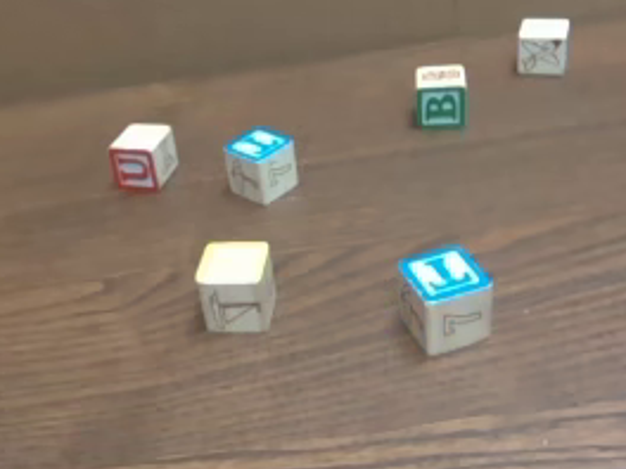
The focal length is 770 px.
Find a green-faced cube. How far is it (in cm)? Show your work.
Position in the image: (439, 79)
Endpoints: (441, 67), (441, 126)
Apparent size = 126 - 67 = 59 px
Real size ≈ 3.7 cm
Distance = focal length * real size / apparent size = 770 * 3.7 / 59 = 48.3 cm
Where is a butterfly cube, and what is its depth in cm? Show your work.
Position in the image: (446, 283)
Endpoints: (444, 250), (449, 349)
Apparent size = sqrt((449 - 444)^2 + (349 - 250)^2) = 99 px
Real size ≈ 4.1 cm
Distance = focal length * real size / apparent size = 770 * 4.1 / 99 = 31.9 cm
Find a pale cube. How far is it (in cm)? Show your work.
Position in the image: (235, 275)
Endpoints: (237, 242), (237, 330)
Apparent size = 330 - 242 = 88 px
Real size ≈ 3.9 cm
Distance = focal length * real size / apparent size = 770 * 3.9 / 88 = 34.1 cm
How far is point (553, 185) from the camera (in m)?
0.41
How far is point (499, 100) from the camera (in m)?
0.50
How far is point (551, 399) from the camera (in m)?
0.29
